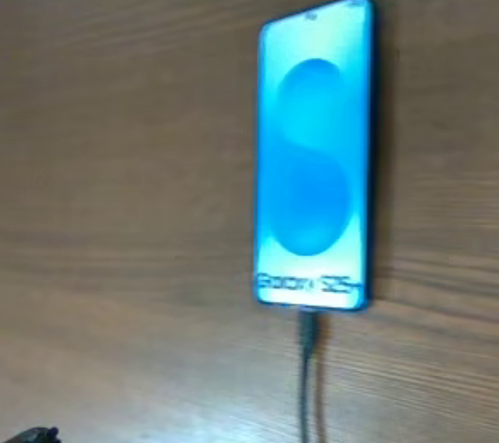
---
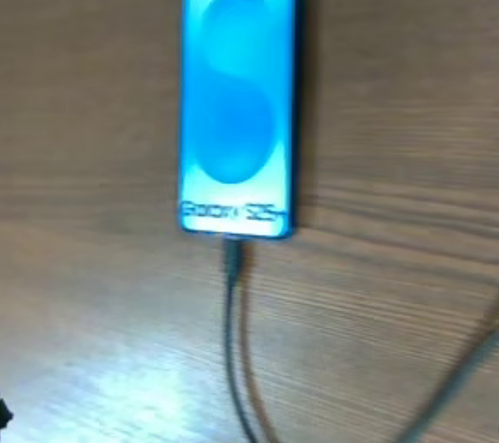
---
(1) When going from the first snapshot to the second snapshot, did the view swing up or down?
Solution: down
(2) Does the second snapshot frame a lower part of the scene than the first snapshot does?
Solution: yes
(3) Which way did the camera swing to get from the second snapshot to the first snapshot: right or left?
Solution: left
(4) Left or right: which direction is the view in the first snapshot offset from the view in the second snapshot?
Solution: left
